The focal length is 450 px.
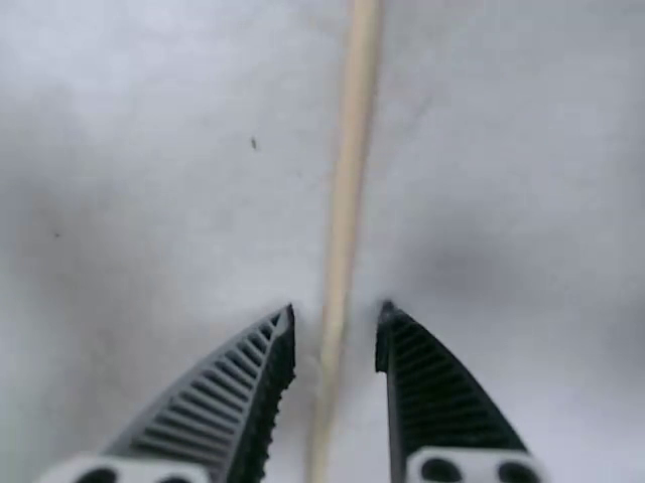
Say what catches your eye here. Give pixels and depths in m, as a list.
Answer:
- counter (141,162): 0.104 m
- chopstick (349,181): 0.107 m

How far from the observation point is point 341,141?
10.2 centimetres

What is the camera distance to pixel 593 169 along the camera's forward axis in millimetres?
107

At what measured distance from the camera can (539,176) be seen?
0.107 meters

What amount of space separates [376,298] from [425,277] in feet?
0.047

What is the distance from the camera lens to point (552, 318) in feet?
0.418

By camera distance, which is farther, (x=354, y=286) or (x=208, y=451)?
(x=354, y=286)

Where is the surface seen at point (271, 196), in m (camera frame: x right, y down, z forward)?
(-0.013, -0.011, 0.109)

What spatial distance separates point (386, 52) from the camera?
9.4cm

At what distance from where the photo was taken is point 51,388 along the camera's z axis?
5.42 inches

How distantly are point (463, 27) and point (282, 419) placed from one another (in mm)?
120

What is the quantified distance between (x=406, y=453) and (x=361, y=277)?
0.048 meters

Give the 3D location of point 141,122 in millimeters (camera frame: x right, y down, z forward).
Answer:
(-40, -26, 100)

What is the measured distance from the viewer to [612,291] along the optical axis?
0.123 m

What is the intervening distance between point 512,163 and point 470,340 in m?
0.053

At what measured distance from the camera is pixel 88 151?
0.103 meters
